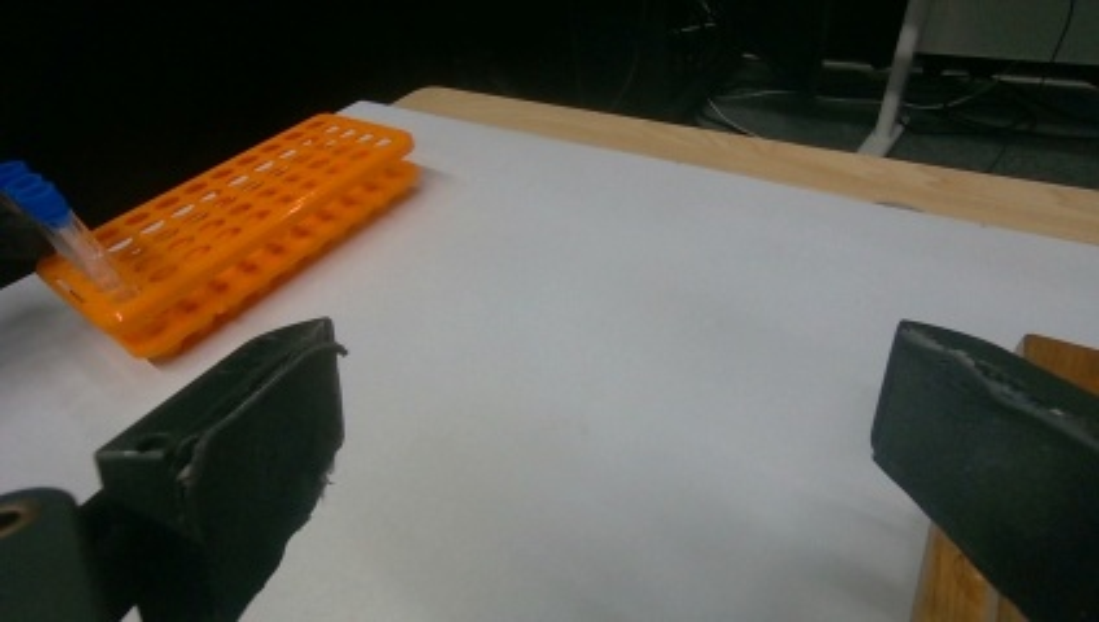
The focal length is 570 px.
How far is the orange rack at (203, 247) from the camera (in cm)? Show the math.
Real span ~ 23.8 cm
Edges: (88, 319), (408, 136)
Span in pixels = sqrt((408 - 88)**2 + (319 - 136)**2) = 369 px
Depth = focal length * real span / span in pixels = 570 * 23.8 / 369 = 36.8 cm
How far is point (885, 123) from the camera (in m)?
1.50
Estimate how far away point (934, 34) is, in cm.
136.9
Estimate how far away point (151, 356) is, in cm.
33.4
